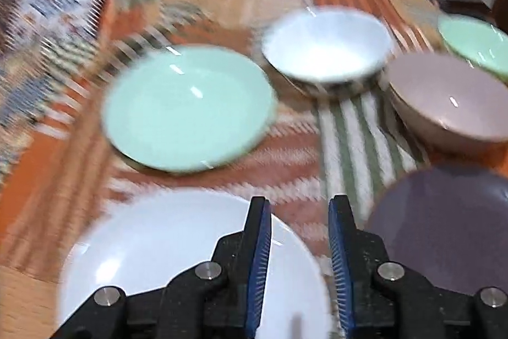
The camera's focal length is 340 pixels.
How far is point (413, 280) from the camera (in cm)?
7.2
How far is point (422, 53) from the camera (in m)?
0.369
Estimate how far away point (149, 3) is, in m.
0.559
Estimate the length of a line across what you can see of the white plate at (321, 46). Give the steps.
Physical span ≈ 14.5 cm
Edges: (262, 45), (392, 45)
Apparent span = 392 − 262 = 130 px
